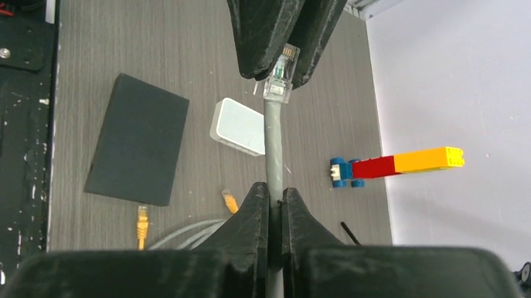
The straight-line distance between the gripper tips and the white box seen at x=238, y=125 is 409 mm.
